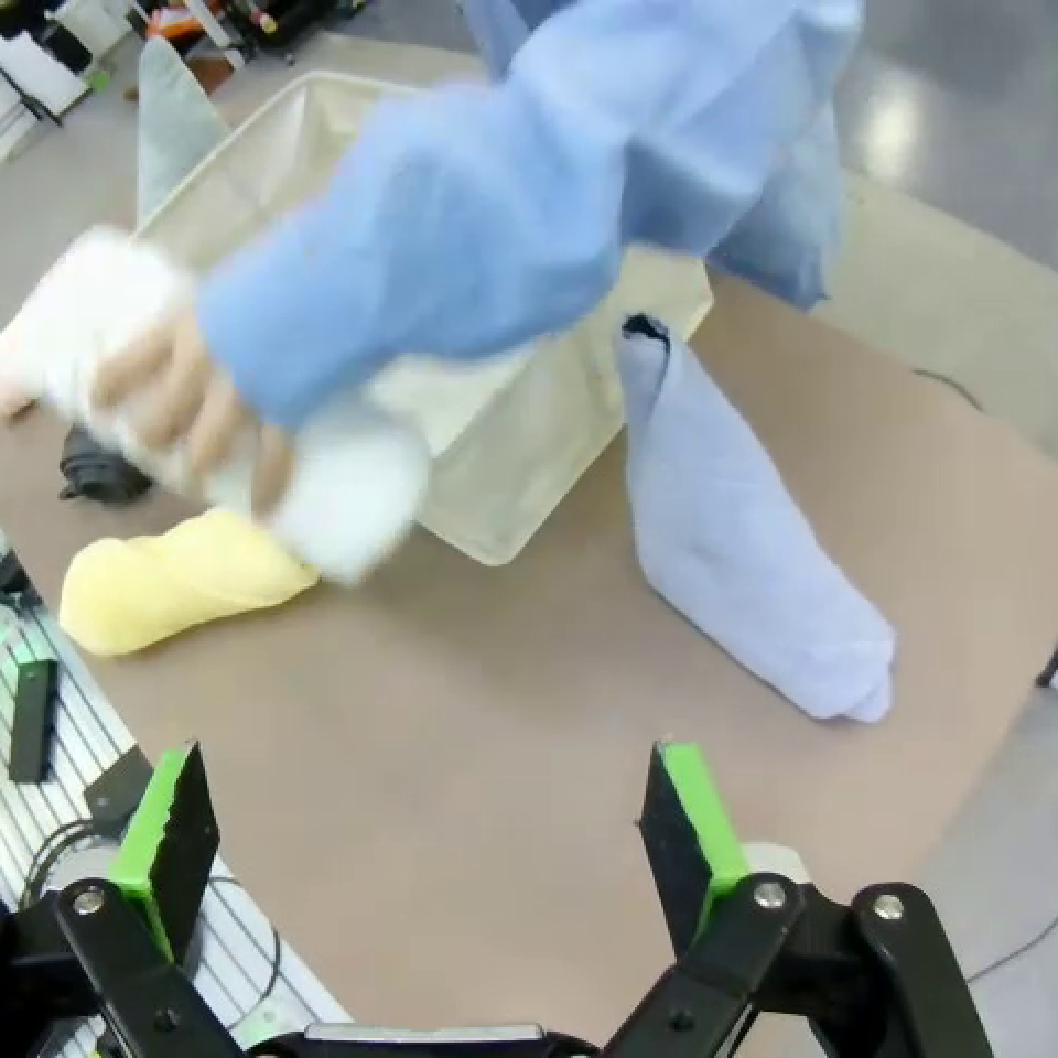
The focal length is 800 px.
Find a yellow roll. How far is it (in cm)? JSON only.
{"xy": [133, 594], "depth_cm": 60.3}
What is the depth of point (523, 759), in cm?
50.3
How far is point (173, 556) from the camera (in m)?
0.590
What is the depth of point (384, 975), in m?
0.478
